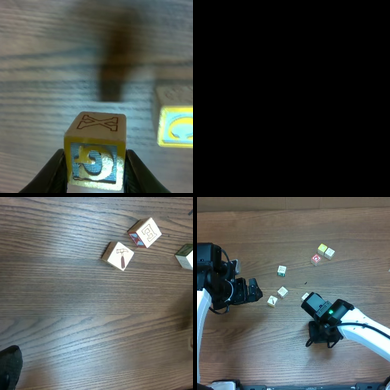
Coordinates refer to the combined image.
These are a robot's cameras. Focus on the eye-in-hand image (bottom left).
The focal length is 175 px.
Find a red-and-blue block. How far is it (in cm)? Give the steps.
Location: (145, 232)
Edges: (134, 241), (155, 224)
Apparent size = √((155 - 134)² + (241 - 224)²) = 27 px
Actual size ≈ 3.8 cm
Depth = focal length · actual size / apparent size = 175 · 3.8 / 27 = 24.6 cm
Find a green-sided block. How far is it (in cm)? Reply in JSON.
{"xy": [189, 256], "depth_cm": 27.4}
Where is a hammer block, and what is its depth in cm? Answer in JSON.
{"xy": [120, 255], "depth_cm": 23.8}
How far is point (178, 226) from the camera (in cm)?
28.8
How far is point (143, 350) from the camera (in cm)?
33.9
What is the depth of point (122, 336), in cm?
31.5
